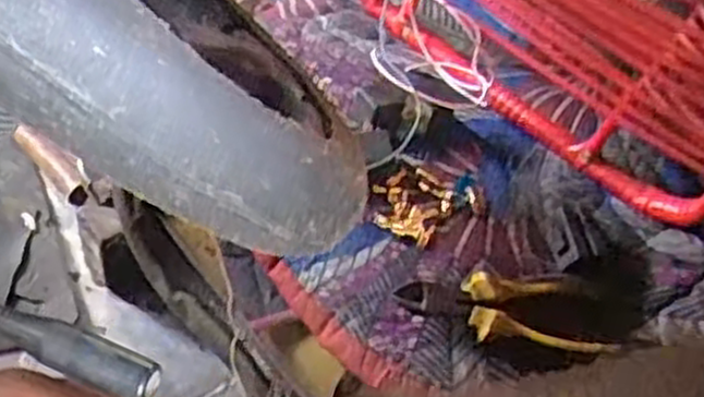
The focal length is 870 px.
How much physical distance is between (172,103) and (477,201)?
18.09 inches

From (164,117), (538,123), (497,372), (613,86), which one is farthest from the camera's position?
(538,123)

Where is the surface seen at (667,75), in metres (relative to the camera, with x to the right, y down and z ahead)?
(0.209, -0.082, 0.605)

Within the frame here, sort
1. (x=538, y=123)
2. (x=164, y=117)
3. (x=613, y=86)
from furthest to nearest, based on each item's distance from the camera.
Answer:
(x=538, y=123) > (x=613, y=86) > (x=164, y=117)

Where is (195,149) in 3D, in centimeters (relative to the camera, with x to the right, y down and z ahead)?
(-3.8, -1.2, 21.2)

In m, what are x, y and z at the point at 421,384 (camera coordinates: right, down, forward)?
(0.044, 0.119, 0.580)

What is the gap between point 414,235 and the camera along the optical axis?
0.613m

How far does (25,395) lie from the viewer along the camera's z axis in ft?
0.911

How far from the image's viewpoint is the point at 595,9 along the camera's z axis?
62.2 centimetres

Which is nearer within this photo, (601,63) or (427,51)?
(601,63)

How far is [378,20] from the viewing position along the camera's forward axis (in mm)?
795

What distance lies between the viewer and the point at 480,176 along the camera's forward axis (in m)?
0.670

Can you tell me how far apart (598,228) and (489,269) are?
10.1 cm

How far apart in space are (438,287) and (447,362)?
0.049 m

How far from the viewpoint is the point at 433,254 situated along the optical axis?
2.009 ft

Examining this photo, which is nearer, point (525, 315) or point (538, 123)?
point (525, 315)

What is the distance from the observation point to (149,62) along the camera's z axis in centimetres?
20.0

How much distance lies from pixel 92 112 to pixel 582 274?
47.9cm

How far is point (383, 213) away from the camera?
0.621 meters

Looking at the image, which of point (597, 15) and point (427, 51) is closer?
point (597, 15)

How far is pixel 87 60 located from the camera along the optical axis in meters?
0.187

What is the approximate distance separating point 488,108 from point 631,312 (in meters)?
0.207

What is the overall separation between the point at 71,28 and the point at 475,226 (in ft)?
1.562
